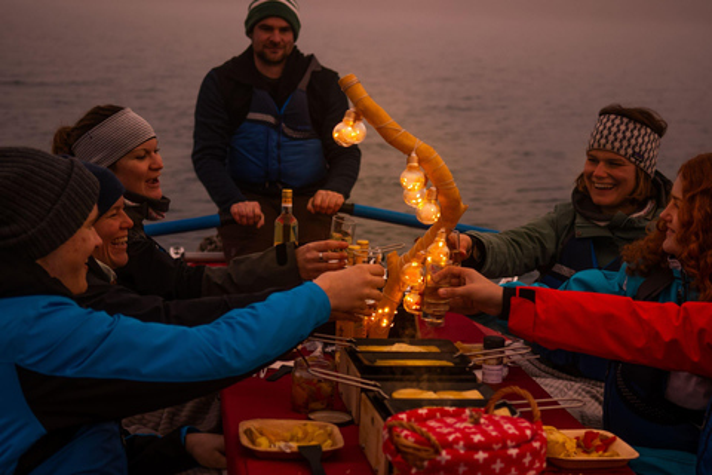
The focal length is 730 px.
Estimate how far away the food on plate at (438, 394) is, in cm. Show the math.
Endpoints: (391, 393), (482, 395)
Actual span ≈ 17.6 cm
Span in the image = sqrt((482 - 391)^2 + (395 - 393)^2) = 91 px
Distance = focal length * actual span / span in the image = 730 * 17.6 / 91 = 141.2 cm
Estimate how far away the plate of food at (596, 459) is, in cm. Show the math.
Endpoints: (547, 447), (638, 453)
Actual span ≈ 18.1 cm
Span in the image = sqrt((638 - 547)^2 + (453 - 447)^2) = 91 px
Distance = focal length * actual span / span in the image = 730 * 18.1 / 91 = 145.2 cm
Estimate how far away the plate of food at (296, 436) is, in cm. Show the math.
Endpoints: (239, 439), (343, 439)
Actual span ≈ 21.4 cm
Span in the image = 343 - 239 = 104 px
Distance = focal length * actual span / span in the image = 730 * 21.4 / 104 = 150.2 cm
